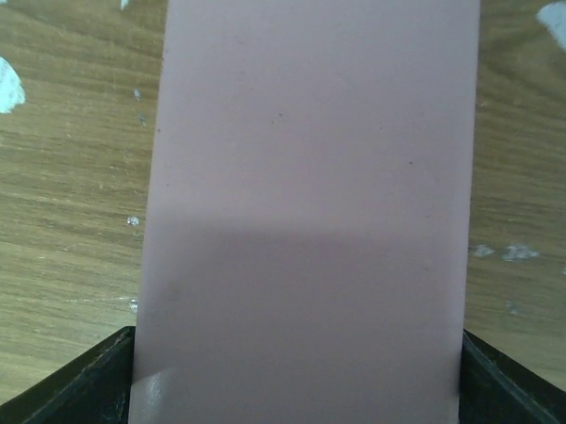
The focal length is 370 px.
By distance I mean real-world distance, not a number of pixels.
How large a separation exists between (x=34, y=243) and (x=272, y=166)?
0.09 m

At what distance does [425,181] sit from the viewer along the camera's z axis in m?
0.08

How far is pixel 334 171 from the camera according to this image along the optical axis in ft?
0.26

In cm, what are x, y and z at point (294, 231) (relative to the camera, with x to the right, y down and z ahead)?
(0.2, 0.4, 7.9)

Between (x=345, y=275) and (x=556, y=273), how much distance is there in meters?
0.08

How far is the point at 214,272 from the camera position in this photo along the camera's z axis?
7.8cm

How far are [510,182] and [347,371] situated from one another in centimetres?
7.7

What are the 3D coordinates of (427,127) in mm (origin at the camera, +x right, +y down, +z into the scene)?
(31, -18, 80)

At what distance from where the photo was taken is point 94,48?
0.12 meters

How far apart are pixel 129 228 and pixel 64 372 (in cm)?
5.8

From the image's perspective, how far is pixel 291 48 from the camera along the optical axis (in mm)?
84

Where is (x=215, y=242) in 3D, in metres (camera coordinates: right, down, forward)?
(-0.014, 0.007, 0.078)

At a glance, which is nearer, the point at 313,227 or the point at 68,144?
the point at 313,227

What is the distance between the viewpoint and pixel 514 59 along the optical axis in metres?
0.11

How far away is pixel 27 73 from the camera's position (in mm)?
122

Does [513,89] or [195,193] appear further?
[513,89]

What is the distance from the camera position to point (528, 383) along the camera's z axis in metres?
0.06

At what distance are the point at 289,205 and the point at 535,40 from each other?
0.304ft

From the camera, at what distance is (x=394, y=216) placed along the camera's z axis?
7.8 cm

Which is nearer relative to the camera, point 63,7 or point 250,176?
point 250,176

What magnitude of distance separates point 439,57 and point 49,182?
0.12 m
